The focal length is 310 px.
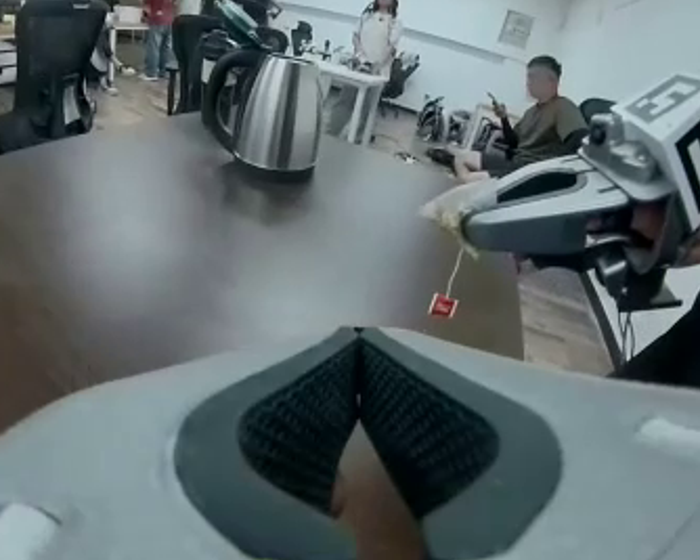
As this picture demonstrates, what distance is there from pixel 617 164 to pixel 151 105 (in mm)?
3697

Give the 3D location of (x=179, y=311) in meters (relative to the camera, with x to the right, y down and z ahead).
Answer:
(-0.158, 0.036, 0.289)

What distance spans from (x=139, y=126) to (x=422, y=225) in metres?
0.618

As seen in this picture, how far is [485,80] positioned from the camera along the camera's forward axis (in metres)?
4.013

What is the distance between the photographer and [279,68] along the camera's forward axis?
0.421 m

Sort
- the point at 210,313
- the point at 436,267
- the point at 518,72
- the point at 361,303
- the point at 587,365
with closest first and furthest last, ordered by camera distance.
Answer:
the point at 210,313 → the point at 361,303 → the point at 436,267 → the point at 587,365 → the point at 518,72

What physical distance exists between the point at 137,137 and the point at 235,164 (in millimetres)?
226

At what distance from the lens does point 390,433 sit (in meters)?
0.107

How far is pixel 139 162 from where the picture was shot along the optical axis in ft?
1.493

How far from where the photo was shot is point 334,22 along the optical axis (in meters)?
3.990

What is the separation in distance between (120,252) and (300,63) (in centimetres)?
38.4

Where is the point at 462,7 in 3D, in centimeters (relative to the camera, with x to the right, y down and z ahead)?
(175.1, -405.4, 344.5)

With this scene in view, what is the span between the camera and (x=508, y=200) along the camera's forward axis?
207 millimetres

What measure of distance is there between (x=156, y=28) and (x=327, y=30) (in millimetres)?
2718

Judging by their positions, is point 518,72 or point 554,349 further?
point 518,72

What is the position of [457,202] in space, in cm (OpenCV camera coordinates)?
(7.4, -5.0, 20.4)

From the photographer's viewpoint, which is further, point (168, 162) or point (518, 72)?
point (518, 72)

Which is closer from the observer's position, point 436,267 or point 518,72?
point 436,267

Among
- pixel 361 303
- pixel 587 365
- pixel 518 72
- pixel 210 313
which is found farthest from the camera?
pixel 518 72

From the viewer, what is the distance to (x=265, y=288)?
13.25 inches

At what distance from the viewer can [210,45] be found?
534 millimetres

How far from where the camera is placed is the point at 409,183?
63.4 centimetres

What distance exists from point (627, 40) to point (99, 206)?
140.12 inches
